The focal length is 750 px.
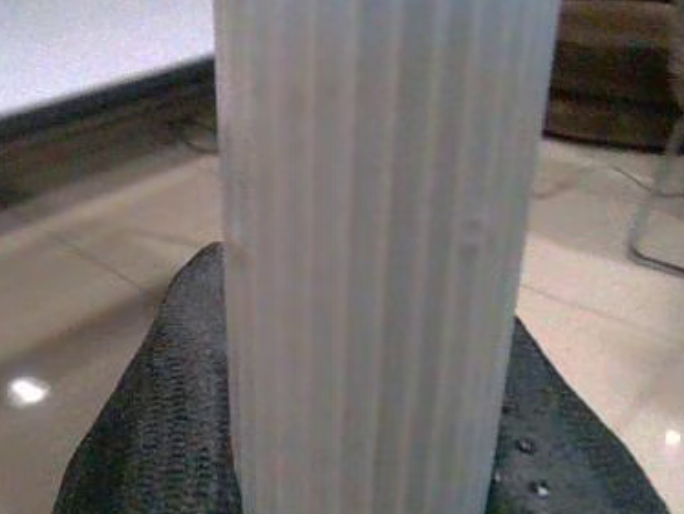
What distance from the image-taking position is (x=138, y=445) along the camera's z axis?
0.201ft

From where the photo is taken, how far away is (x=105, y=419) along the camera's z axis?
67mm

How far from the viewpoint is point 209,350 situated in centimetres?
6.8

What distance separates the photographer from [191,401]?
6.4 cm

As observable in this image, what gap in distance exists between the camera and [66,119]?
61.6 centimetres
